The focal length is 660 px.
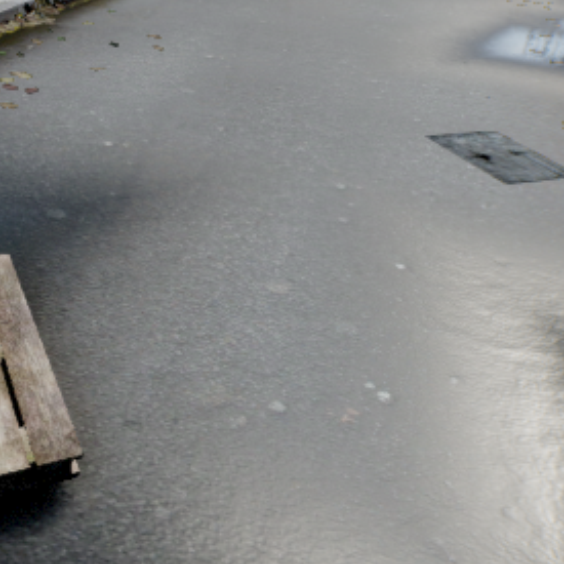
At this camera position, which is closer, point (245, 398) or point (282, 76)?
point (245, 398)

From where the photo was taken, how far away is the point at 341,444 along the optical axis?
2658mm

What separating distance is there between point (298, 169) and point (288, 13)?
5.19 metres

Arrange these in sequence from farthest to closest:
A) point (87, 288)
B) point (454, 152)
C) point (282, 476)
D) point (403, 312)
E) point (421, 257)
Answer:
point (454, 152)
point (421, 257)
point (403, 312)
point (87, 288)
point (282, 476)

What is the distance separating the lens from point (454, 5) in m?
11.0

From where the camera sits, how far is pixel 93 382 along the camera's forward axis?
2666 mm

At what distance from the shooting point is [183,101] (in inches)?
225

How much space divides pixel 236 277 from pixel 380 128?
111 inches

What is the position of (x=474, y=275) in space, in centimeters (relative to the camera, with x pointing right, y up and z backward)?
(104, 3, -396)

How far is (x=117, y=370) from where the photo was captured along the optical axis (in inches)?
109

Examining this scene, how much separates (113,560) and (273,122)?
4230 millimetres

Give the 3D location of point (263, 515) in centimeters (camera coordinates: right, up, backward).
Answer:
(-8, -82, -229)

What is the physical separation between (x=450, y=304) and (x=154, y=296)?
5.10ft

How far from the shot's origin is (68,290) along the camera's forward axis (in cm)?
317

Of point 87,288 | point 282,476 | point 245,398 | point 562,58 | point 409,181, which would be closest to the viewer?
point 282,476

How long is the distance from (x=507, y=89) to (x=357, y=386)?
533 centimetres

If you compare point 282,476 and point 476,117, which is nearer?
point 282,476

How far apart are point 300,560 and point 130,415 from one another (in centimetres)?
85

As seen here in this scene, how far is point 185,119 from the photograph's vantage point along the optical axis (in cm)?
536

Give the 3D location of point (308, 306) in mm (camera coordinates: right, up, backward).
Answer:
(113, -130, -3416)

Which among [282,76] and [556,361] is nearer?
[556,361]

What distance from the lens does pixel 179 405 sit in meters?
2.66

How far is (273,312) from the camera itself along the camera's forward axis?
3.32 m
